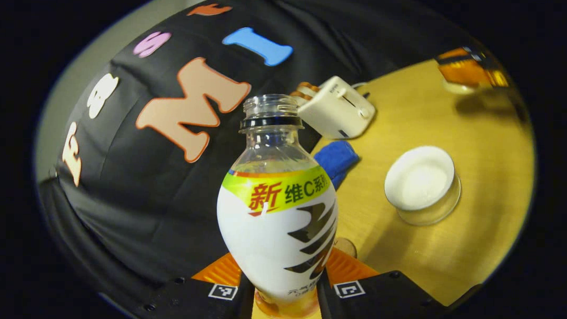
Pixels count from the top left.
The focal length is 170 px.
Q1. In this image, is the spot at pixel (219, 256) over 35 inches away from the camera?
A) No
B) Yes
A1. A)

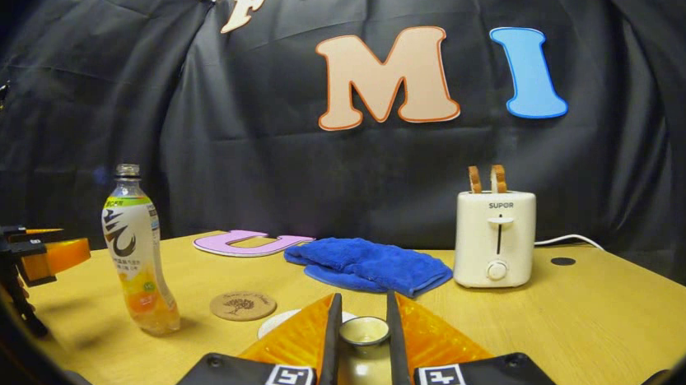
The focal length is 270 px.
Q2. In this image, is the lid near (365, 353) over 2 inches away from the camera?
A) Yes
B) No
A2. A)

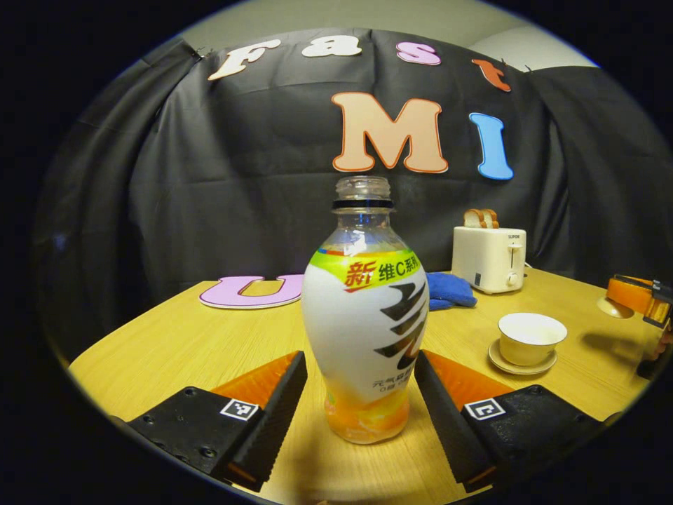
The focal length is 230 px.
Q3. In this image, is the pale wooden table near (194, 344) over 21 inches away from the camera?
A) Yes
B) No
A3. B)

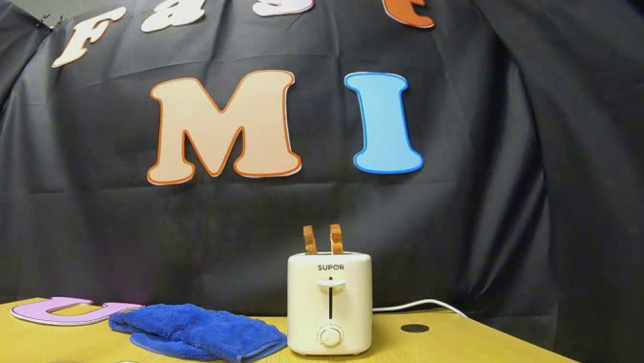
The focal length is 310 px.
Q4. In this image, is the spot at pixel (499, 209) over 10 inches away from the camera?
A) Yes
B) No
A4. A)

